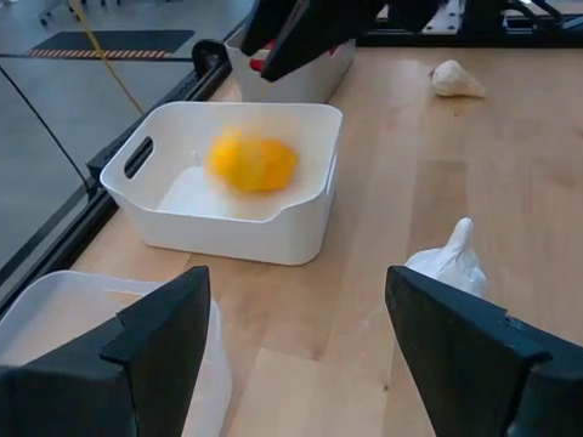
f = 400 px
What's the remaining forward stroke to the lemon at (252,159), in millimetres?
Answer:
Roughly 281 millimetres
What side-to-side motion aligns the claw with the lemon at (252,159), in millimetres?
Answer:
23 millimetres to the left
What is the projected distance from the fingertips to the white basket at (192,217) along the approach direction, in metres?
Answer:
Roughly 0.207 metres
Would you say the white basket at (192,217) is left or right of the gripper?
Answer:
Left
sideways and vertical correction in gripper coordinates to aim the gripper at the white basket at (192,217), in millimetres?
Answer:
69 millimetres to the left and 51 millimetres down
